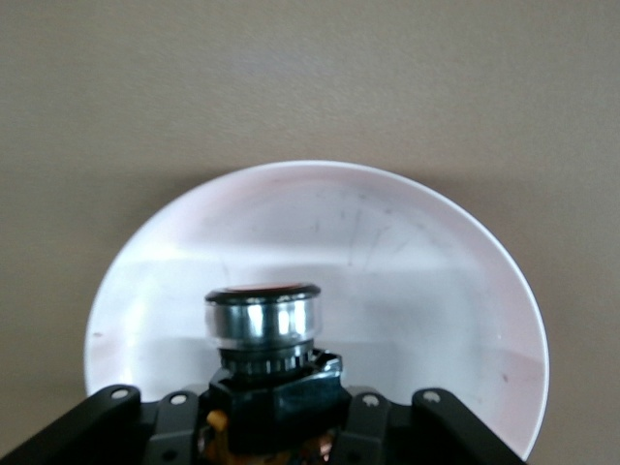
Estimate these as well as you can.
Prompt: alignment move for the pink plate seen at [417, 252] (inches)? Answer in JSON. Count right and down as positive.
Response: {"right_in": 2.1, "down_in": -2.1}

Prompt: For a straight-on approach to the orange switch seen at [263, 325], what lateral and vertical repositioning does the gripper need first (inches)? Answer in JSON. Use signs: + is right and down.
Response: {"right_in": -0.1, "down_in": -1.6}

